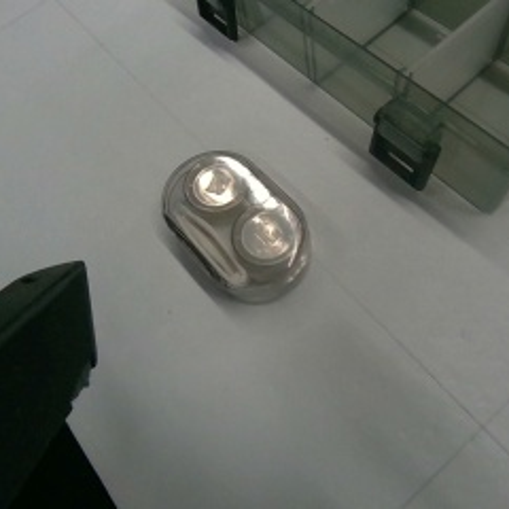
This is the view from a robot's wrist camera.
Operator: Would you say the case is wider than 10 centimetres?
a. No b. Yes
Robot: a
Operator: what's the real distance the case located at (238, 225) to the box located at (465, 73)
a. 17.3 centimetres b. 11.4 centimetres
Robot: b
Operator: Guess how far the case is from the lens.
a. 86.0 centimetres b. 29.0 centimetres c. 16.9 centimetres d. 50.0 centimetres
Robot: c
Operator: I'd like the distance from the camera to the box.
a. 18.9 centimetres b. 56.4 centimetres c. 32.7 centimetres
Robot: a
